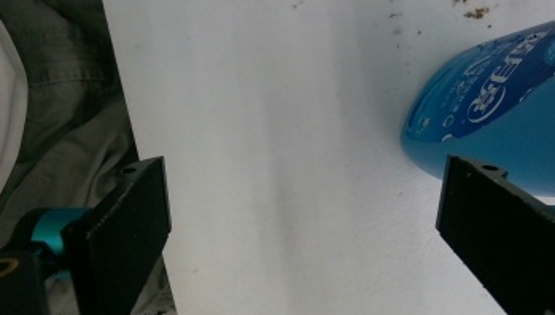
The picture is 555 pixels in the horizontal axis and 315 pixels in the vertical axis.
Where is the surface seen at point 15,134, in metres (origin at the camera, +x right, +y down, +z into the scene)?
(-0.193, -0.017, 0.247)

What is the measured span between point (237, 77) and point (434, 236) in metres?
0.175

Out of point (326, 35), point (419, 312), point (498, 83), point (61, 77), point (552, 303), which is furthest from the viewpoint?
point (61, 77)

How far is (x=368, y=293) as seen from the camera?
0.248 m

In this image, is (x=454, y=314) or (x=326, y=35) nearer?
(x=326, y=35)

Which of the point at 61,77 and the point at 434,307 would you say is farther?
the point at 61,77

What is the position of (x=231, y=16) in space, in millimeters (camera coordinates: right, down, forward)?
(-30, -92, 223)

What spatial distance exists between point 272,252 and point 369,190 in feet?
0.261

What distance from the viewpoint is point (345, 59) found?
0.229 metres

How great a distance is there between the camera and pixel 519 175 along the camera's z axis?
0.125 metres

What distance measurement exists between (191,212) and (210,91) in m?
0.083

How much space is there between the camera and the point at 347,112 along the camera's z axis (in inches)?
9.16

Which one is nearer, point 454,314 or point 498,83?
point 498,83

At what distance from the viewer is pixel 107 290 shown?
0.068 metres

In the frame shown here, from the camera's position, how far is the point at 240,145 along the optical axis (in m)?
0.232

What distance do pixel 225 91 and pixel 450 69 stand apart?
142 millimetres

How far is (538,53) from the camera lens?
141mm

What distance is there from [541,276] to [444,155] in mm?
123

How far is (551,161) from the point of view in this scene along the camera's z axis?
0.398 feet

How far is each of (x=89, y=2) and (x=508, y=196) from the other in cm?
32.9

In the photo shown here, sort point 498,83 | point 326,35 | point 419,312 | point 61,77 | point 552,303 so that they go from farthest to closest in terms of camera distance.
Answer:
point 61,77
point 419,312
point 326,35
point 498,83
point 552,303

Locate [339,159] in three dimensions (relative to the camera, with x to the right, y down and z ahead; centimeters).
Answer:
(4.2, 0.2, 23.6)

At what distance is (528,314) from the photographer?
72 millimetres
